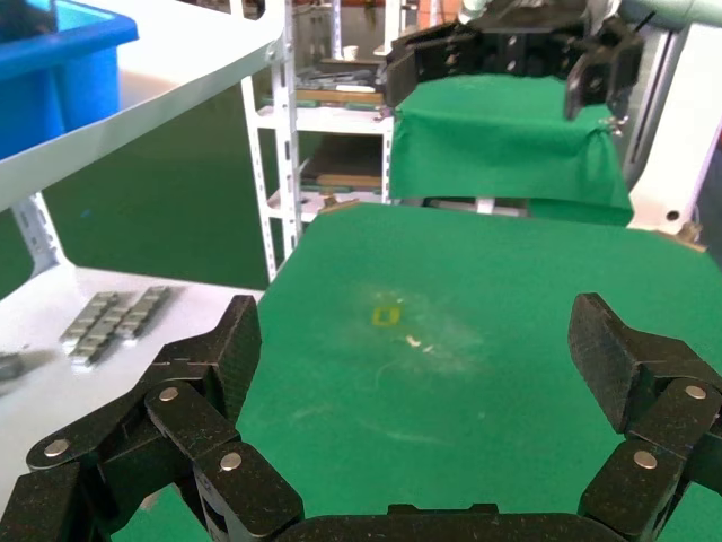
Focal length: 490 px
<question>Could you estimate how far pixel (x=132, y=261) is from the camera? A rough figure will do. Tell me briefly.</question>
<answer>Pixel (x=132, y=261) lies at roughly 88 in from the camera.</answer>
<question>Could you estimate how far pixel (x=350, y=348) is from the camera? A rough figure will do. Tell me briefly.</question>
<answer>Pixel (x=350, y=348) lies at roughly 22 in from the camera.</answer>
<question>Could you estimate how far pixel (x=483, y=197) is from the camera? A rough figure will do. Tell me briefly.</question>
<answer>Pixel (x=483, y=197) lies at roughly 59 in from the camera.</answer>
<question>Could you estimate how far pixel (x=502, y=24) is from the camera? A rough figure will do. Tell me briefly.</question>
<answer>Pixel (x=502, y=24) lies at roughly 13 in from the camera.</answer>
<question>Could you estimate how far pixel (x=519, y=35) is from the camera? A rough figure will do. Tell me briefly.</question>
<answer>Pixel (x=519, y=35) lies at roughly 13 in from the camera.</answer>
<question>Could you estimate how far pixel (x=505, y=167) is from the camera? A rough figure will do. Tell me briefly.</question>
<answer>Pixel (x=505, y=167) lies at roughly 57 in from the camera.</answer>
